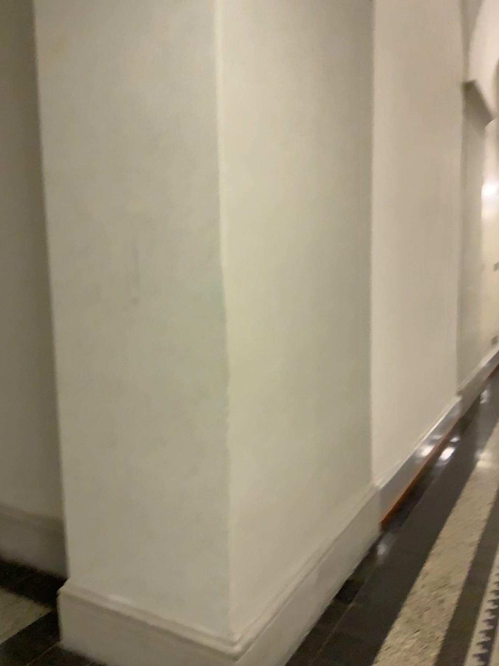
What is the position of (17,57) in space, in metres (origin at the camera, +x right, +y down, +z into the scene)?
(-1.08, -1.28, 2.67)

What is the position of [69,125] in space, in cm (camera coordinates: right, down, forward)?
(-63, -72, 200)

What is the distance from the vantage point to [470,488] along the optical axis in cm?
383

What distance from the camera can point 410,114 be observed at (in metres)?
3.34

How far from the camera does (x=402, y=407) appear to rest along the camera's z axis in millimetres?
3599

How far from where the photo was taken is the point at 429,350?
4493 millimetres

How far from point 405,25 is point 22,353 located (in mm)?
2758

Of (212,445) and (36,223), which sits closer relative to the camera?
(212,445)

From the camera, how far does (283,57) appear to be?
6.43 ft

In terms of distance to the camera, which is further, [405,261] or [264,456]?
[405,261]

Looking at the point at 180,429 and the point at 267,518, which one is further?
the point at 267,518

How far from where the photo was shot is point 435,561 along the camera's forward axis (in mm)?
2876

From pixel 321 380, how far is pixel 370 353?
1021 millimetres

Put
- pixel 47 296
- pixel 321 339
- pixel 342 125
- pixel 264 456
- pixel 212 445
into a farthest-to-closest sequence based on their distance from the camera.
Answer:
pixel 47 296 > pixel 342 125 > pixel 321 339 > pixel 264 456 > pixel 212 445

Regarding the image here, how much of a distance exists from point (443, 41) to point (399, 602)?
117 inches

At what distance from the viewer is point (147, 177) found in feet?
6.09

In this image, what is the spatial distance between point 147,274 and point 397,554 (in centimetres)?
206

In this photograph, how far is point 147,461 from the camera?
2011mm

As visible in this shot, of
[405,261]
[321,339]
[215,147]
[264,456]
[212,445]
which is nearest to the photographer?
[215,147]

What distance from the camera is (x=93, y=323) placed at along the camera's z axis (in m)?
2.05

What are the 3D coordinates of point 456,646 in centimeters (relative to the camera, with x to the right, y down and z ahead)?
(78, 118, 219)

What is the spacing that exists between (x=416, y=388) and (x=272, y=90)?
2831 millimetres

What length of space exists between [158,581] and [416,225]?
2.88 meters
